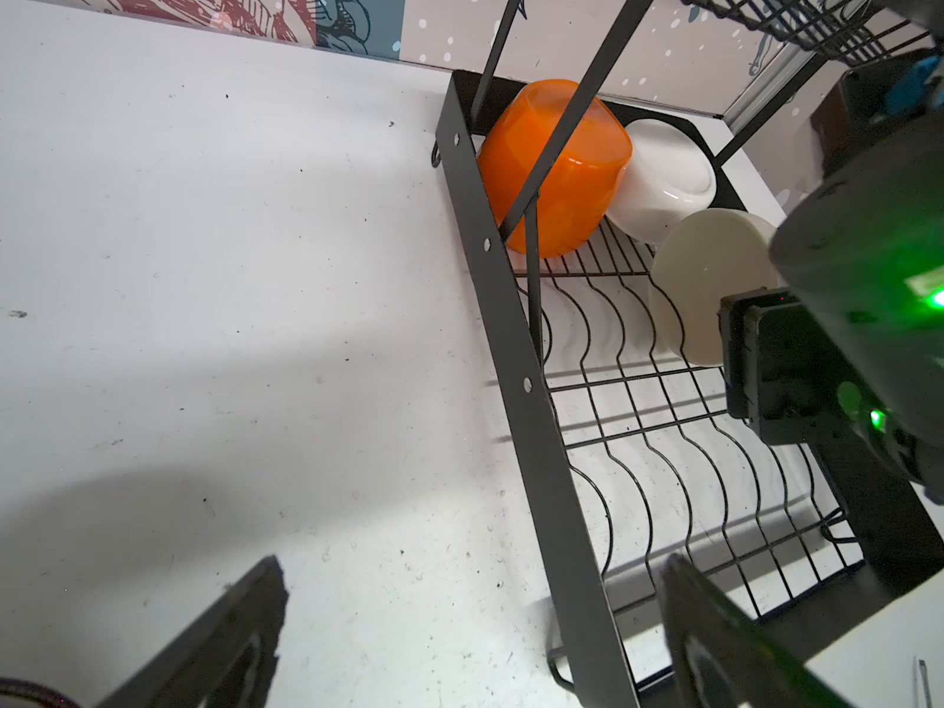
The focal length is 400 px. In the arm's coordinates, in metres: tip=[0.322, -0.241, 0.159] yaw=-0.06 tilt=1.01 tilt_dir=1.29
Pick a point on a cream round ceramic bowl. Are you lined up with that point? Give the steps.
Cream round ceramic bowl: at (666, 187)
Spot straight below the gripper: (376, 581)
Gap right in the picture ~ 0.198 m
Gap up in the picture ~ 0.266 m
Picture right, in the arm's axes = (cos(yaw), sin(yaw)) = (cos(-0.06), sin(-0.06)) = (0.998, -0.060)
Picture up, in the arm's axes = (-sin(yaw), cos(yaw)) = (0.060, 0.998)
Move = gap right * picture right + gap up * picture up = 0.198 * (0.998, -0.060) + 0.266 * (0.060, 0.998) = (0.214, 0.254) m
Target = tip + move = (0.322, -0.241) + (0.214, 0.254) = (0.536, 0.013) m
Length of the move = sqrt(0.214**2 + 0.254**2) = 0.332 m
Lined up (within 0.02 m)? 0.332 >= 0.02, so no
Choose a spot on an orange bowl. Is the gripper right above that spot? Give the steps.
Orange bowl: at (576, 193)
Spot straight below the gripper: (376, 581)
Gap right in the picture ~ 0.101 m
Gap up in the picture ~ 0.219 m
Picture right, in the arm's axes = (cos(yaw), sin(yaw)) = (cos(-0.06), sin(-0.06)) = (0.998, -0.060)
Picture up, in the arm's axes = (-sin(yaw), cos(yaw)) = (0.060, 0.998)
Move = gap right * picture right + gap up * picture up = 0.101 * (0.998, -0.060) + 0.219 * (0.060, 0.998) = (0.114, 0.213) m
Target = tip + move = (0.322, -0.241) + (0.114, 0.213) = (0.436, -0.028) m
Length of the move = sqrt(0.114**2 + 0.213**2) = 0.242 m
Lined up (within 0.02 m)? 0.242 >= 0.02, so no
